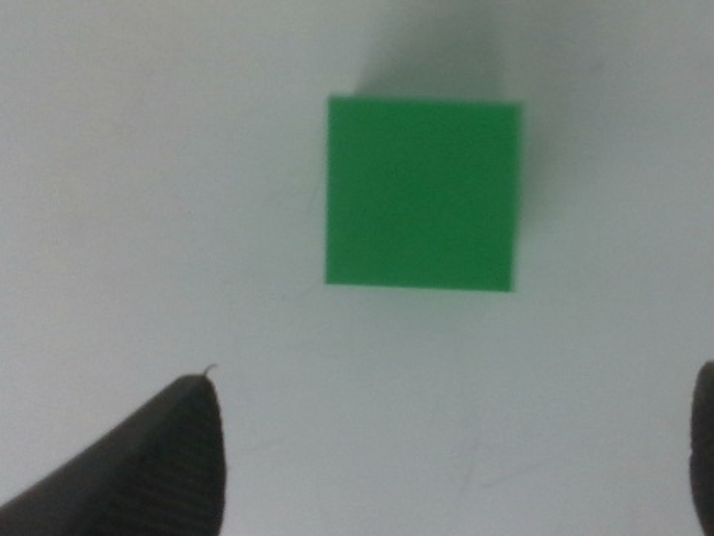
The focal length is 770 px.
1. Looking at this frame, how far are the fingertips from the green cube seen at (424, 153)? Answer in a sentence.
The separation between the fingertips and the green cube seen at (424, 153) measures 9.2 cm.
